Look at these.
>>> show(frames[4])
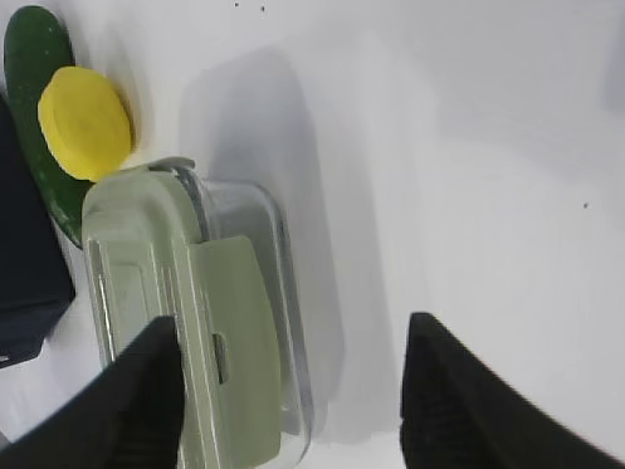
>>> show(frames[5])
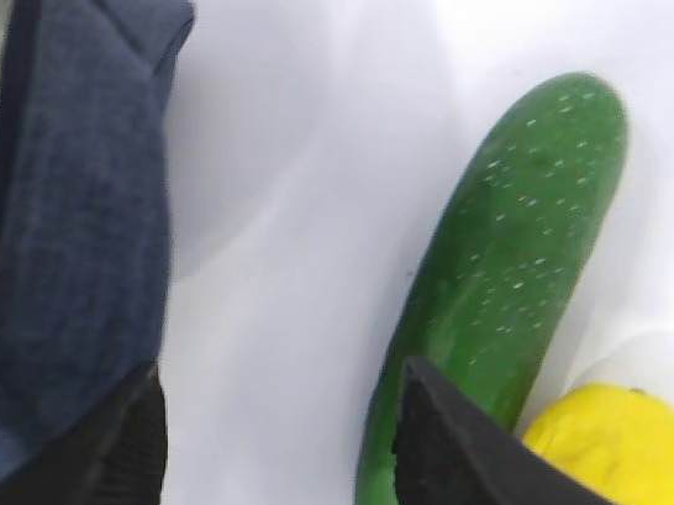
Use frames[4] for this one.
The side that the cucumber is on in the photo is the left.
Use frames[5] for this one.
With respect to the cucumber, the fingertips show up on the left side of the frame.
